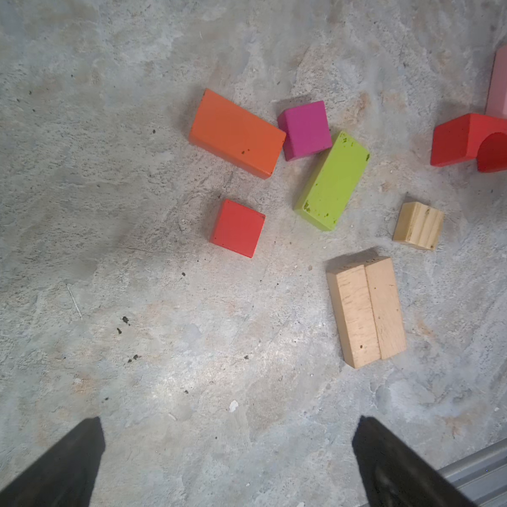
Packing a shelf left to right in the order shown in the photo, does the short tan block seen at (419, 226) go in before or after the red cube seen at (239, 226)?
After
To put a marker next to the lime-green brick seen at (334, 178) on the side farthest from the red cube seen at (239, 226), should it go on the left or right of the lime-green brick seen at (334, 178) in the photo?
Right
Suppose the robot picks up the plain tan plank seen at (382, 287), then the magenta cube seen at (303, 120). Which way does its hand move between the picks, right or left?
Left
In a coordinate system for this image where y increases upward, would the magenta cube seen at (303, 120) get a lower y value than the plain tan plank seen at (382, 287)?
No
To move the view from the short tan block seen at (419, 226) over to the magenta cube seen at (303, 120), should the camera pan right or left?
Left
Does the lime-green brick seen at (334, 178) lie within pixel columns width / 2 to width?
Yes
